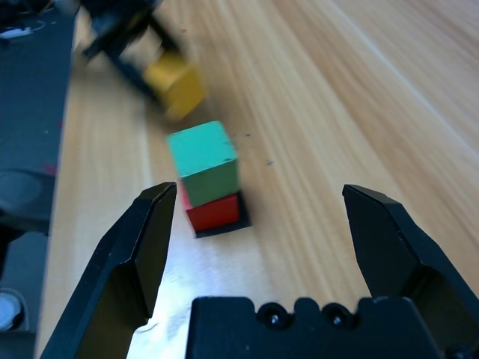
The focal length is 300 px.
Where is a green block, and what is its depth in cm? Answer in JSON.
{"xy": [205, 158], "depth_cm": 20.1}
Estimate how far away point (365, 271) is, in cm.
10.8
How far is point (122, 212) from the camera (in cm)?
26.9
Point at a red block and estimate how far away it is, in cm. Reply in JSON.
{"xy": [220, 212], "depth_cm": 23.7}
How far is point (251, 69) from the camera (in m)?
0.376
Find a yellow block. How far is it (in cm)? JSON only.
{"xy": [174, 78], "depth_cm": 27.9}
